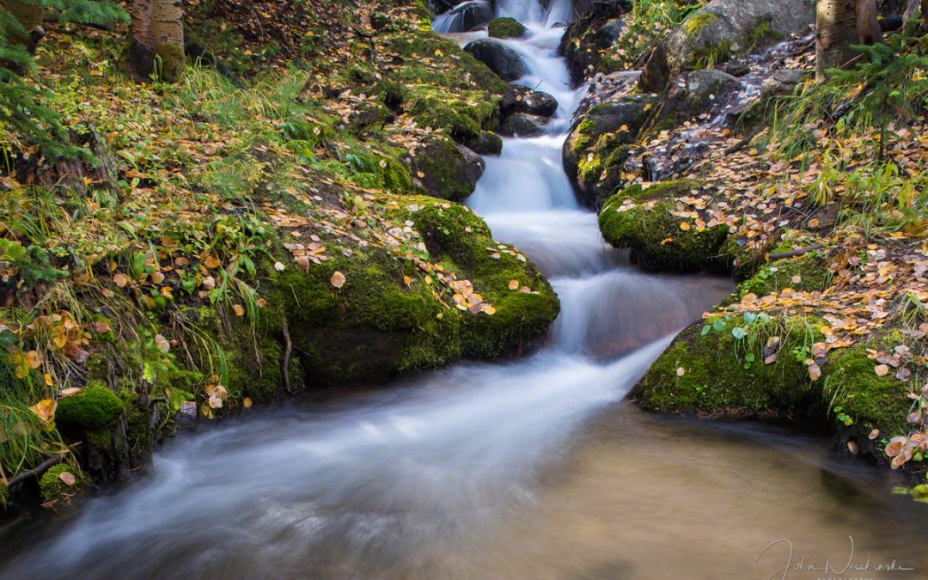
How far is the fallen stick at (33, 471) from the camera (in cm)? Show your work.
Endpoints: (5, 484), (68, 452)
Real size ≈ 34.6 cm
Size in pixels = sqrt((68 - 5)^2 + (484 - 452)^2) = 71 px
Focal length ≈ 590 px
Distance from the camera = focal length * real size / size in pixels = 590 * 34.6 / 71 = 287.5 cm
